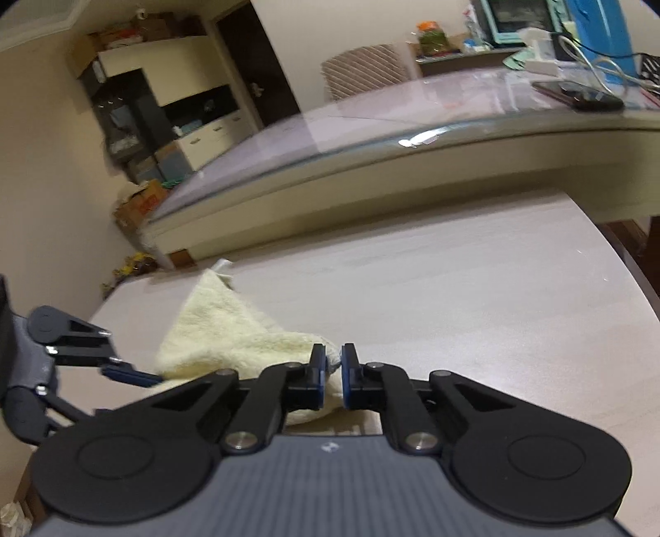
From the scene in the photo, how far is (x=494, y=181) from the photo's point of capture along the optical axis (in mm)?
293

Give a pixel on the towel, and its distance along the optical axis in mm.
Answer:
(231,335), 224 mm

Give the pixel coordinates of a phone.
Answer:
(578,96)

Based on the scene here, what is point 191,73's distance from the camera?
222.2 centimetres

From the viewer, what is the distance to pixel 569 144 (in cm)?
22.9

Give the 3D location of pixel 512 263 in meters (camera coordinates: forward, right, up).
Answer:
(0.227, 0.150, 0.016)

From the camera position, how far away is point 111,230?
1.860 meters

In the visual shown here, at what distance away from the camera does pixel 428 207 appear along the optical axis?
1.107 feet

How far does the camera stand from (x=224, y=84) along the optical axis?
104.79 inches

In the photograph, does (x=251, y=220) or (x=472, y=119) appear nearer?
(x=472, y=119)

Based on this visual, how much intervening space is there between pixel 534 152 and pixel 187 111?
317.0 cm

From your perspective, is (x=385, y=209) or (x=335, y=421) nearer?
(x=335, y=421)

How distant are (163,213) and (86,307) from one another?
6.069 ft

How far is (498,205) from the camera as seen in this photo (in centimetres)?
29.6

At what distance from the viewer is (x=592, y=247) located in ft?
0.654

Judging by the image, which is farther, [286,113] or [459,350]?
[286,113]

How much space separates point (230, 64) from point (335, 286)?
3597 millimetres

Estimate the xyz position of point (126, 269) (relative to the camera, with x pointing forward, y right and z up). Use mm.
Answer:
(1828, -1494, 98)

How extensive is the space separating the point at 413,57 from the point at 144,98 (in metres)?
2.188
